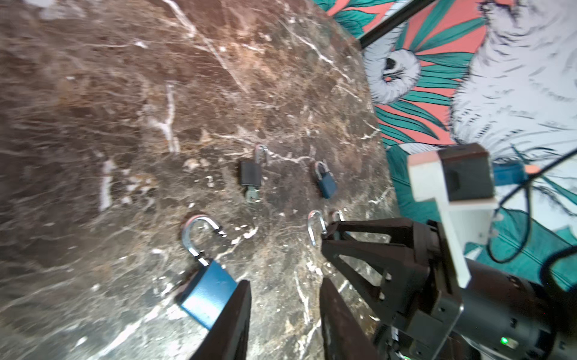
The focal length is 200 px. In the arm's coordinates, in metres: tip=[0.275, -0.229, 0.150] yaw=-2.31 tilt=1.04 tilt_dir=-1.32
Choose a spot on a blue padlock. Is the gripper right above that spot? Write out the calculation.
Blue padlock: at (325, 179)
Going straight down, the gripper lands at: (178, 270)
Error right in the image ≈ 0.219 m
Error up in the image ≈ 0.126 m
Image right, in the arm's axes = (cos(yaw), sin(yaw)) = (cos(-2.31), sin(-2.31)) = (-0.674, -0.739)
Image up, in the arm's axes = (-sin(yaw), cos(yaw)) = (0.739, -0.674)
Move = error right × image right + error up × image up = 0.219 × (-0.674, -0.739) + 0.126 × (0.739, -0.674) = (-0.054, -0.247) m
Target = tip + move = (0.275, -0.229) + (-0.054, -0.247) = (0.221, -0.476) m
Length of the move = √((-0.054)² + (-0.247)²) = 0.253 m
Lined up (within 0.02 m)? 0.253 ≥ 0.02, so no
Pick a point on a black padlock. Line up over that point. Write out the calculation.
Black padlock: at (251, 173)
Going straight down, the gripper lands at: (178, 270)
Error right in the image ≈ 0.064 m
Error up in the image ≈ 0.102 m
Image right, in the arm's axes = (cos(yaw), sin(yaw)) = (cos(-2.31), sin(-2.31)) = (-0.674, -0.739)
Image up, in the arm's axes = (-sin(yaw), cos(yaw)) = (0.739, -0.674)
Move = error right × image right + error up × image up = 0.064 × (-0.674, -0.739) + 0.102 × (0.739, -0.674) = (0.032, -0.116) m
Target = tip + move = (0.275, -0.229) + (0.032, -0.116) = (0.307, -0.345) m
Length of the move = √(0.032² + (-0.116)²) = 0.120 m
Lined up before the move (within 0.02 m)? 0.120 ≥ 0.02, so no
